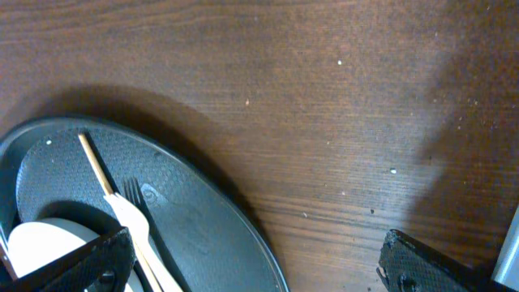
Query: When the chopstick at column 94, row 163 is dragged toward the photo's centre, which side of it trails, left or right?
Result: left
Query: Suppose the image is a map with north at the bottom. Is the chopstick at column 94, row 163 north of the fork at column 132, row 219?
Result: no
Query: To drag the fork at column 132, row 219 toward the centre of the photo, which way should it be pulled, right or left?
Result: right
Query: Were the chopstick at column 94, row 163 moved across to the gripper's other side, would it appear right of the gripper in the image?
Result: yes
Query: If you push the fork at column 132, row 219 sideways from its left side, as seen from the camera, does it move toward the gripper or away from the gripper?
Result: toward the gripper
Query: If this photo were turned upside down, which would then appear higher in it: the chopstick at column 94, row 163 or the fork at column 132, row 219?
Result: the fork
